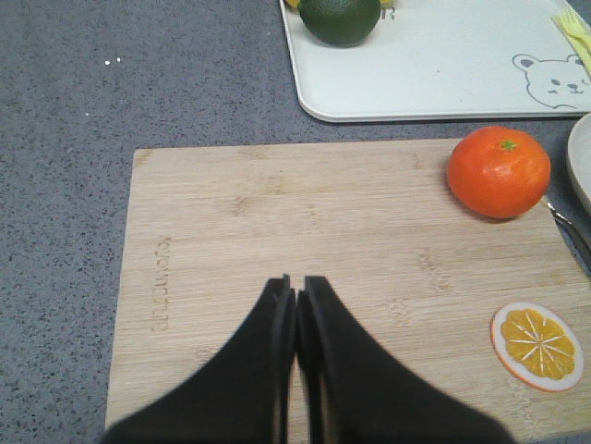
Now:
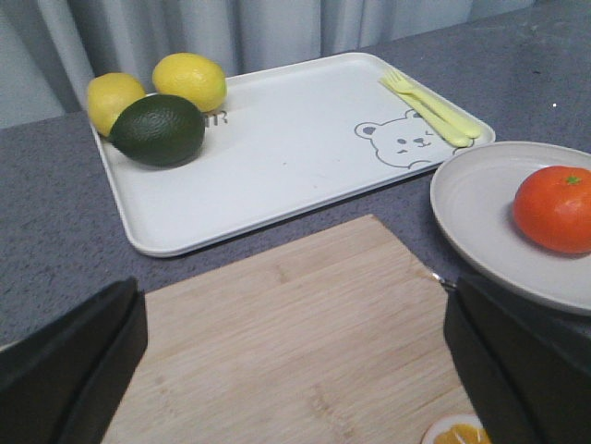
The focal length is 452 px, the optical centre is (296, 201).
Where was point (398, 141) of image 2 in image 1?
[552, 81]
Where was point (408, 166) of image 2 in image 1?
[554, 107]
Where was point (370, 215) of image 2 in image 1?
hidden
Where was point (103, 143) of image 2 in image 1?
[286, 10]
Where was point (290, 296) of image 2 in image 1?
[420, 181]
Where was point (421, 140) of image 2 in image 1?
[575, 86]
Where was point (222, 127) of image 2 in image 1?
[388, 22]
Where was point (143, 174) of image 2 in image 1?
[313, 46]
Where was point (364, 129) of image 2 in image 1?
[521, 61]
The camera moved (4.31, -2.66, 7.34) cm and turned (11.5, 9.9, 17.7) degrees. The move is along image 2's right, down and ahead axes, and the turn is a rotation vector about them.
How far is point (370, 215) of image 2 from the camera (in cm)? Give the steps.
Match in image 1: hidden, so can't triangulate
Depth ~ 37.1 cm
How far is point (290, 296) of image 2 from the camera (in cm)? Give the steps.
Match in image 1: (420, 181)
Lens distortion: small
With the camera's turn undone = (420, 181) rotated by (-11.5, -9.9, -17.7) degrees = (343, 246)
Parallax in x = 343 - 290 = 53 px
Pixels from centre = 343 - 296 = 47 px
Depth = (focal length * move right - pixels from centre * move ahead) / parallax = (452 * 4.31 - 47 * 7.34) / 53 = (1948.12 - 344.98) / 53 = 1603.14 / 53 = 30.2 cm
